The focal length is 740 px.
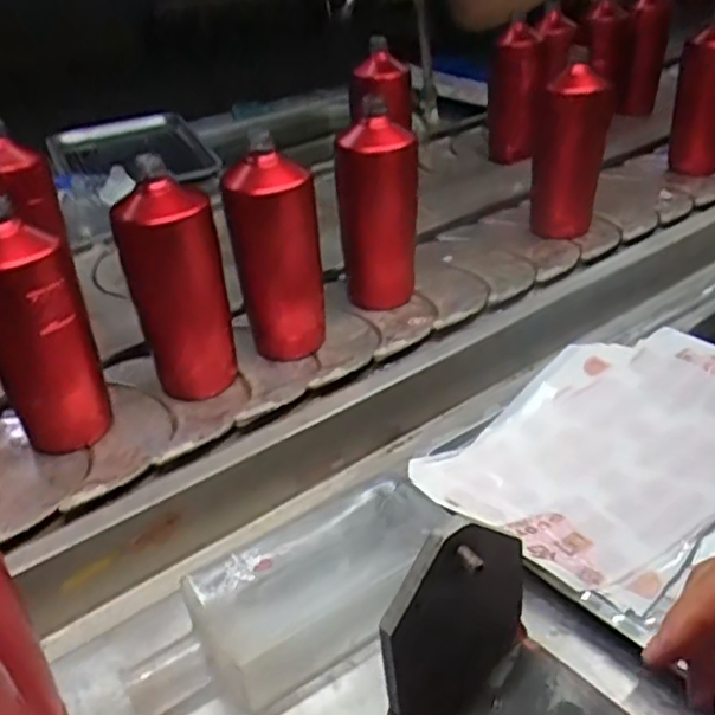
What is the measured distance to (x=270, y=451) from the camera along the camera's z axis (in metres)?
0.593

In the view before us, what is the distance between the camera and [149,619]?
19.93 inches

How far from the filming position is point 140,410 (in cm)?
67.0

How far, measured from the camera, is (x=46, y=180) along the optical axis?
0.752 m

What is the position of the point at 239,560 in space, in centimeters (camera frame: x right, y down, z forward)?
(-7.6, 13.1, 47.7)

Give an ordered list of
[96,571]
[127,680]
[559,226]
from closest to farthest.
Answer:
[127,680], [96,571], [559,226]

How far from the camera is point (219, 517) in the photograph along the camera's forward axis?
590mm

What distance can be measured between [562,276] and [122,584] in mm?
521

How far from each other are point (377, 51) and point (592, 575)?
682 millimetres

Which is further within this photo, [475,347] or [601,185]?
[601,185]

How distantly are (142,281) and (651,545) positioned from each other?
446 millimetres

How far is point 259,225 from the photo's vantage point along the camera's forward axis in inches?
25.62

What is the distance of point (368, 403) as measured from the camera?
63.6 cm

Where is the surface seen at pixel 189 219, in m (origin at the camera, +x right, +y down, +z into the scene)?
(-0.136, -0.112, 0.600)

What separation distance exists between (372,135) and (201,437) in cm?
31.7

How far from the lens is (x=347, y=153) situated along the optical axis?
700mm

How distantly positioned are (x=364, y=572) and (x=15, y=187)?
53.0cm

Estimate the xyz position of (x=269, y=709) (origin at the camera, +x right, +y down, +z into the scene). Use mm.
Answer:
(-52, 209, 436)

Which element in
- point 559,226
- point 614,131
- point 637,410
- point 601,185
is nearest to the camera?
point 637,410

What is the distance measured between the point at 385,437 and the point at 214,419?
153 mm

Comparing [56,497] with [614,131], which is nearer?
[56,497]

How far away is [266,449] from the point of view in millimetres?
590

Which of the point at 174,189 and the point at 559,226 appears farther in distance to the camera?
the point at 559,226
